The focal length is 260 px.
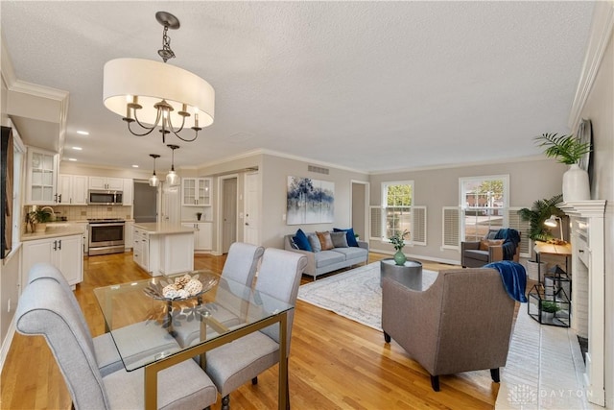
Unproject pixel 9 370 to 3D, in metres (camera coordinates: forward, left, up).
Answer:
(2.08, 2.42, -1.34)

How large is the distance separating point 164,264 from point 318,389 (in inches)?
153

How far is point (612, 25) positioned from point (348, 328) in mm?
3037

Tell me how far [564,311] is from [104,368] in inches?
184

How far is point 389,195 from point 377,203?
0.39m

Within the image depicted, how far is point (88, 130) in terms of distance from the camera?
3.71 meters

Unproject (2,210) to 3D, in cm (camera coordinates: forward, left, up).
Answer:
(195, 231, -4)

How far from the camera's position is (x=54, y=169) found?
150 inches

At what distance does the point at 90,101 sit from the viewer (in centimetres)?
270

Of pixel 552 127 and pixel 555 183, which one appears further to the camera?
pixel 555 183

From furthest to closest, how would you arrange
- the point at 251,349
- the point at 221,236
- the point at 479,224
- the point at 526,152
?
the point at 221,236 → the point at 479,224 → the point at 526,152 → the point at 251,349

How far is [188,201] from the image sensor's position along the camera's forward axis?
275 inches

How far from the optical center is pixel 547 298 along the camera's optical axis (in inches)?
136

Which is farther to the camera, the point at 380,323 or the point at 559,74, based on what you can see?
the point at 380,323

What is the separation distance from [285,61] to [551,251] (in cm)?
359

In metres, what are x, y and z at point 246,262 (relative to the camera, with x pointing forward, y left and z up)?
(2.27, 0.54, -0.51)

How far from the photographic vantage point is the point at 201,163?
661 cm

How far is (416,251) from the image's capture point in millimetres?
6652

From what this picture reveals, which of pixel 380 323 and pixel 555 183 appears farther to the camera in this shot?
pixel 555 183

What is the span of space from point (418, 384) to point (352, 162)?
4.87 metres

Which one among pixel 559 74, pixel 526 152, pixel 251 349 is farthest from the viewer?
pixel 526 152

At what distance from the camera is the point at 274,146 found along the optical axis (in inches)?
182

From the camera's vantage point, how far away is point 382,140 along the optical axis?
13.8 feet
